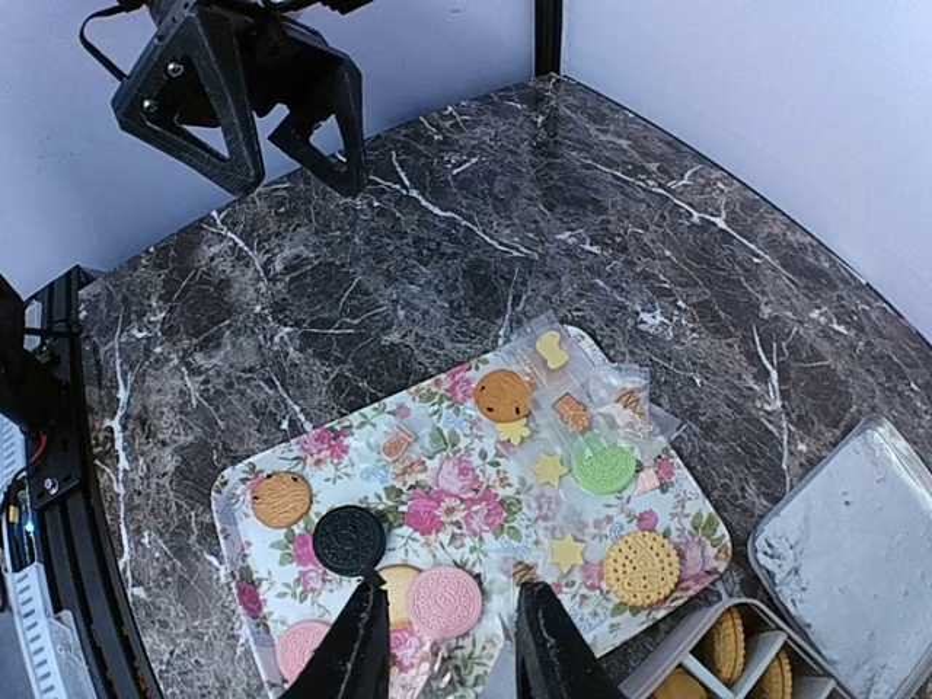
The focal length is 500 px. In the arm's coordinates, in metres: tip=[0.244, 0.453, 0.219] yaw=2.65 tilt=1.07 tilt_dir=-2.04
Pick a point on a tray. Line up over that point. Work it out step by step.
Tray: at (500, 527)
Going straight down, the gripper lands at: (473, 640)
Error right in the image ≈ 0.018 m
Error up in the image ≈ 0.071 m
Image right, in the arm's axes = (cos(yaw), sin(yaw)) = (cos(2.65), sin(2.65)) = (-0.882, 0.472)
Image up, in the arm's axes = (-sin(yaw), cos(yaw)) = (-0.472, -0.882)
Move = error right × image right + error up × image up = 0.018 × (-0.882, 0.472) + 0.071 × (-0.472, -0.882) = (-0.049, -0.054) m
Goal = tip + move = (0.244, 0.453) + (-0.049, -0.054) = (0.195, 0.399) m
Distance to move = √((-0.049)² + (-0.054)²) = 0.073 m
Already lined up (within 0.02 m)? 0.073 ≥ 0.02, so no
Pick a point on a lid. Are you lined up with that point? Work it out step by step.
Lid: at (839, 552)
Going straight down, the gripper lands at: (473, 640)
Error right in the image ≈ 0.260 m
Error up in the image ≈ 0.021 m
Image right, in the arm's axes = (cos(yaw), sin(yaw)) = (cos(2.65), sin(2.65)) = (-0.882, 0.472)
Image up, in the arm's axes = (-sin(yaw), cos(yaw)) = (-0.472, -0.882)
Move = error right × image right + error up × image up = 0.260 × (-0.882, 0.472) + 0.021 × (-0.472, -0.882) = (-0.239, 0.104) m
Goal = tip + move = (0.244, 0.453) + (-0.239, 0.104) = (0.005, 0.557) m
Distance to move = √((-0.239)² + 0.104²) = 0.261 m
Lined up (within 0.02 m)? 0.261 ≥ 0.02, so no
